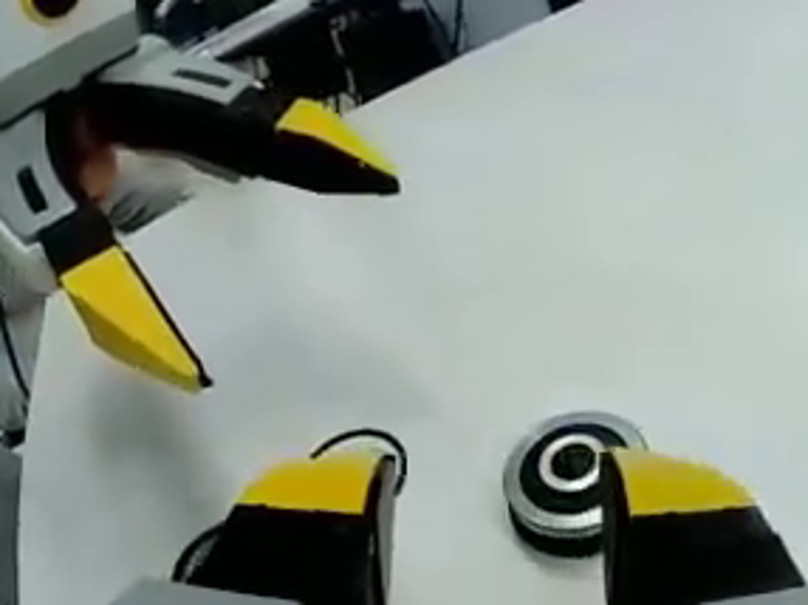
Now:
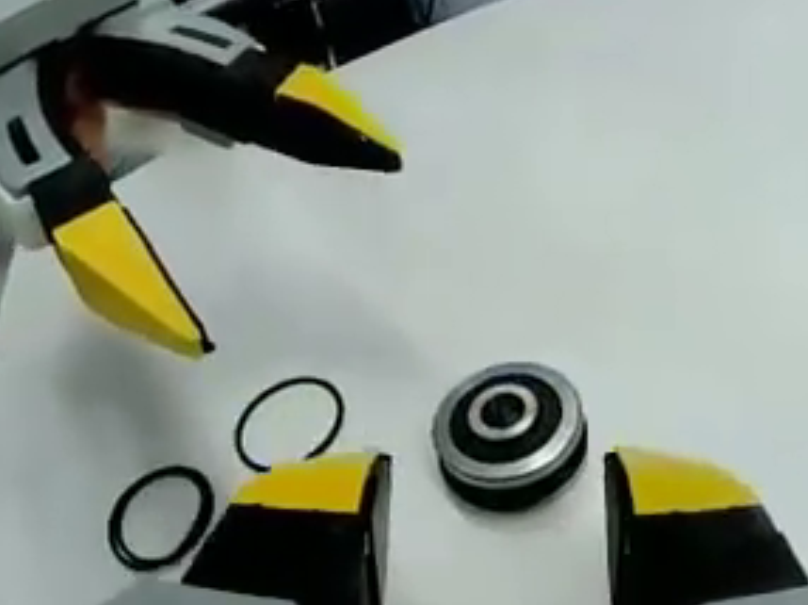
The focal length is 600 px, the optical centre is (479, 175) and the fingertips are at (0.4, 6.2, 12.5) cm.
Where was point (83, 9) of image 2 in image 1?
[85, 60]
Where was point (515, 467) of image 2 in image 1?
[588, 517]
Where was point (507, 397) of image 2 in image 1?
[576, 447]
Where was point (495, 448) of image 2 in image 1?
[568, 499]
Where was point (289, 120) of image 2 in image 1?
[292, 152]
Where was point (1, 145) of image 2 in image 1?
[12, 194]
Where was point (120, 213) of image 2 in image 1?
[122, 257]
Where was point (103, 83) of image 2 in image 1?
[110, 127]
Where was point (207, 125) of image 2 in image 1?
[215, 162]
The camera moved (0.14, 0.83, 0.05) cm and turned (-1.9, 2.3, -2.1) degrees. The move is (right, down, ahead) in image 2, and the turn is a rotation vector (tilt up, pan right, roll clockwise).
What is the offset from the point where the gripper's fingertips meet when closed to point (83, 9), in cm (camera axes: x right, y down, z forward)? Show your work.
Same point in image 1: (85, 60)
Lens distortion: too large to triangulate
Depth ≈ 17.9 cm
Right of the camera ≈ -14.5 cm
Down from the camera ≈ -6.1 cm
From the fingertips = (right, down, depth) - fingertips = (-14.5, -6.1, 17.9) - (0.4, 6.2, 12.5) = (-14.9, -12.3, 5.4) cm
Between the fingers? no
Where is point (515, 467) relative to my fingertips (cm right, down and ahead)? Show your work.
Same point in image 1: (588, 517)
Lens distortion: too large to triangulate
Depth ≈ 13.9 cm
Right of the camera ≈ 0.9 cm
Down from the camera ≈ 7.4 cm
From the fingertips = (right, down, depth) - fingertips = (0.9, 7.4, 13.9) - (0.4, 6.2, 12.5) = (0.5, 1.2, 1.4) cm
Between the fingers? maybe
